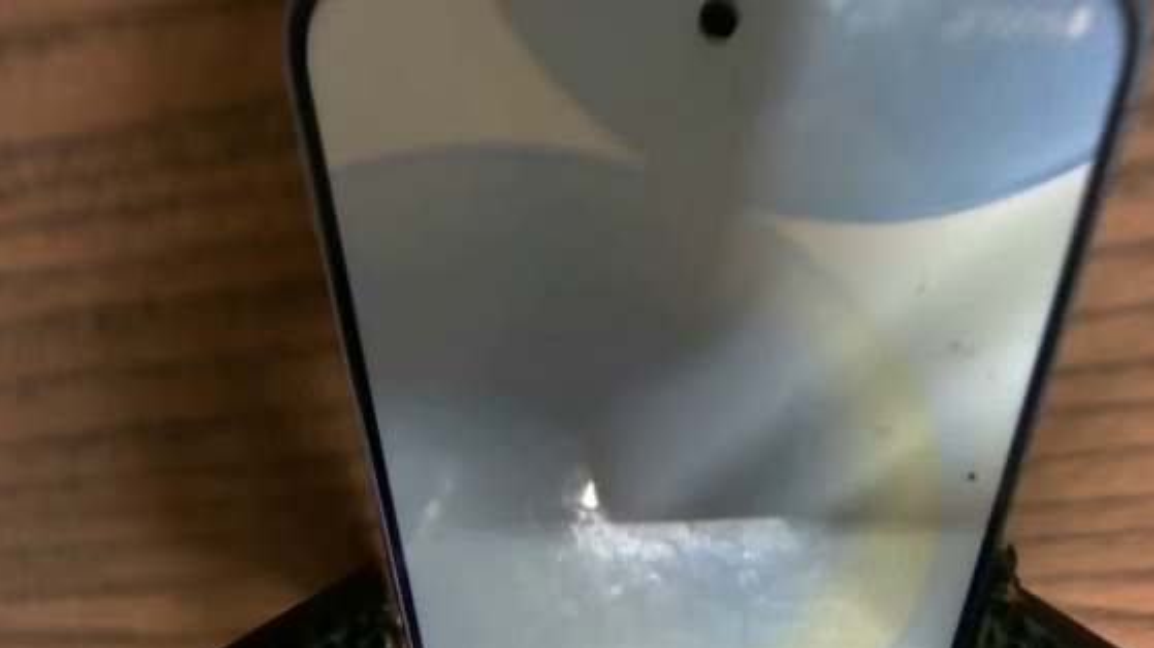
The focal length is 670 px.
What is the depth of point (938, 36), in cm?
6.1
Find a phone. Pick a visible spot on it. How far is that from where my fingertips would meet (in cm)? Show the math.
Where the fingertips would meet: at (638, 610), depth ≈ 9.5 cm
Phone: at (707, 217), depth ≈ 6.9 cm
Forward = object depth - fingertip depth = 6.9 - 9.5 = -2.6 cm
Right of the fingertips ≈ 0.7 cm
Down from the fingertips ≈ -5.0 cm
Straight-line distance = √(forward² + right² + down²) = √((-2.6)² + 0.7² + (-5.0)²) = 5.7 cm
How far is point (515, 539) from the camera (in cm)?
8.7
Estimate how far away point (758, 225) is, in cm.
7.0
